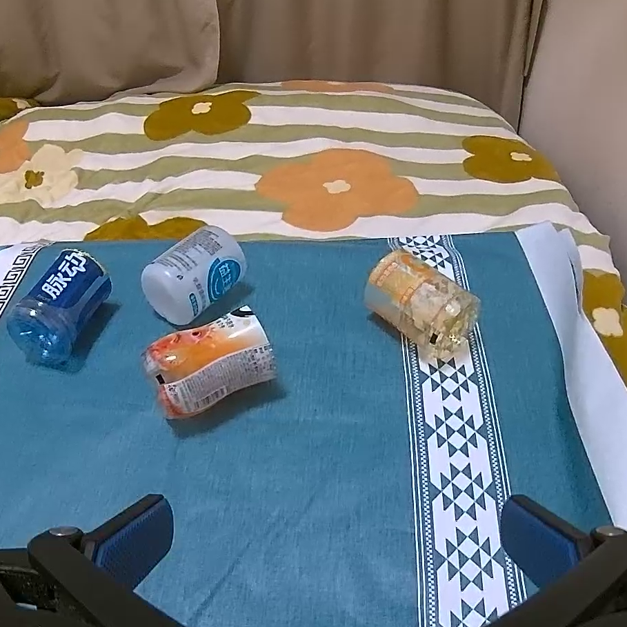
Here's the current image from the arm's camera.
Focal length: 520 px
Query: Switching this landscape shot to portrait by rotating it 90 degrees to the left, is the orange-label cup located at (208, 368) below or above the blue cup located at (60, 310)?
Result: above
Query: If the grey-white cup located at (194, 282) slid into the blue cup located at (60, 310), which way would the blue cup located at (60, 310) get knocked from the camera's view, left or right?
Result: left
